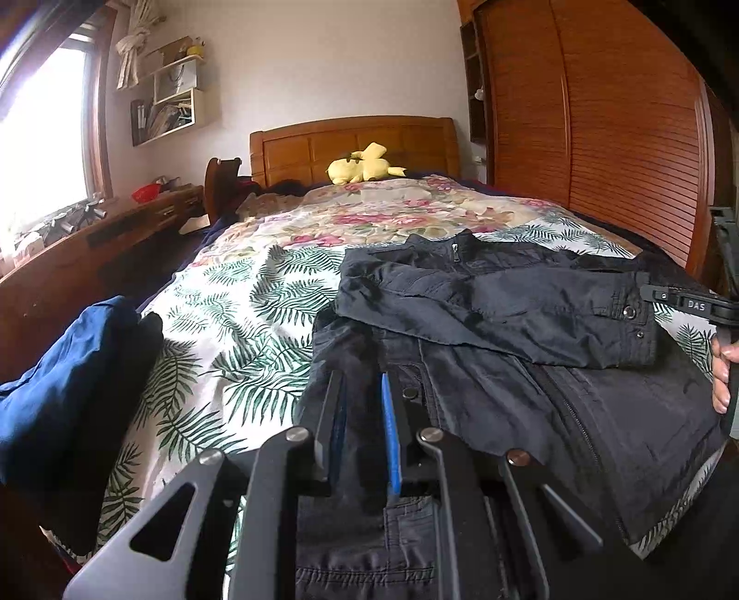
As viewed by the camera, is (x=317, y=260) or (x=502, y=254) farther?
(x=317, y=260)

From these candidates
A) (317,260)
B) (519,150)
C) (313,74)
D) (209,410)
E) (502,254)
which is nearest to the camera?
(209,410)

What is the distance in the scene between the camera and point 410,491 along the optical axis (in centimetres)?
6.4

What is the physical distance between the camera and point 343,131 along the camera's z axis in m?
1.684

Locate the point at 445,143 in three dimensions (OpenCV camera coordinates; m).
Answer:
(0.589, -1.204, 1.789)

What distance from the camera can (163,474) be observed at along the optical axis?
173mm

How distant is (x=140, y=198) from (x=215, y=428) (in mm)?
1861

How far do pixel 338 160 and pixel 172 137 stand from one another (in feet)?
4.485

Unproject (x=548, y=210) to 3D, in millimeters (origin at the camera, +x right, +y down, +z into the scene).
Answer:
(641, -339, 808)

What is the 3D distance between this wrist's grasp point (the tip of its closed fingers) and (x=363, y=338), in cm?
21.6

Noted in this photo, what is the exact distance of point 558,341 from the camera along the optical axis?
279 mm

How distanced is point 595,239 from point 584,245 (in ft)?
0.208

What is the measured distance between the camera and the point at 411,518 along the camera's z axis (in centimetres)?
14.4

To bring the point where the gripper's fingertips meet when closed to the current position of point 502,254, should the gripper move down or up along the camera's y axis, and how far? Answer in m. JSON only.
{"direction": "up", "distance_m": 0.150}

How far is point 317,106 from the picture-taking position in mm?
1624

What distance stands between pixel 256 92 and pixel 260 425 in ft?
7.137

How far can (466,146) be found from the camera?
6.172 feet

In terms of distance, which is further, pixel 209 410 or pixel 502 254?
pixel 502 254

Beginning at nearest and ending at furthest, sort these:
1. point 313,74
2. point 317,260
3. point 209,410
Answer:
point 209,410, point 317,260, point 313,74

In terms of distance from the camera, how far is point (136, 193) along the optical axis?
127.0 cm

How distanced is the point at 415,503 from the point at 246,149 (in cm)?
219.1

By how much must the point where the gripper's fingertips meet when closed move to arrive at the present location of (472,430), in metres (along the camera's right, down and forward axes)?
(0.085, 0.064, 0.070)

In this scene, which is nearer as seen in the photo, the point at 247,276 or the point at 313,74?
the point at 247,276

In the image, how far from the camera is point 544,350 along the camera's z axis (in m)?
0.284

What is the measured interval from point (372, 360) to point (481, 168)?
7.251 ft

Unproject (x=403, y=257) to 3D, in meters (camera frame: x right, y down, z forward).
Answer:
(0.078, -0.104, 0.587)

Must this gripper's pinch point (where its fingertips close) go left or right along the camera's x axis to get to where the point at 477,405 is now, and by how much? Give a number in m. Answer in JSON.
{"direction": "right", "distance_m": 0.099}
